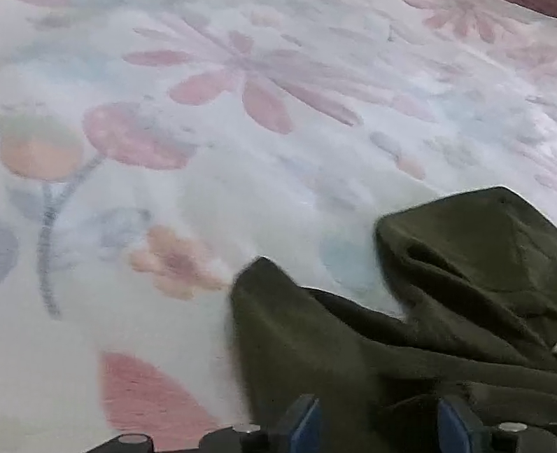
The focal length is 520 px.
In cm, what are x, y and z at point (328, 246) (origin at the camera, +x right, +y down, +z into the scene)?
(4.4, 1.8, 45.9)

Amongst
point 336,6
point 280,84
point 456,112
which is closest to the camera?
point 280,84

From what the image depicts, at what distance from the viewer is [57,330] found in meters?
0.312

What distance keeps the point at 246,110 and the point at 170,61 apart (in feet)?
0.467

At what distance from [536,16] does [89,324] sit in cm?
159.5

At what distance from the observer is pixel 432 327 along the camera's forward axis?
0.393 metres

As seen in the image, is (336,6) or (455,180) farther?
(336,6)

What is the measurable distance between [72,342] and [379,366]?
0.200m

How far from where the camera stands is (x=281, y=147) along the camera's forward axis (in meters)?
0.578

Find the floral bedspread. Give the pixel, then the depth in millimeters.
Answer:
(168, 95), 596 millimeters

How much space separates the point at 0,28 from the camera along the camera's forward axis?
0.626 m

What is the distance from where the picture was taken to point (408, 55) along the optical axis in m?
1.039

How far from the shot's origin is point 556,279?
0.496 m

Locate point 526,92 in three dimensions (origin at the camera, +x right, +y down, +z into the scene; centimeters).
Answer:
(59.0, -34.4, 114.2)

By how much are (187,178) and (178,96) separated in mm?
170

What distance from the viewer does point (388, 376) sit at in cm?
31.6

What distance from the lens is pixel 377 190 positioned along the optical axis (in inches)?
22.42

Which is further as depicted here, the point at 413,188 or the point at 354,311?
the point at 413,188
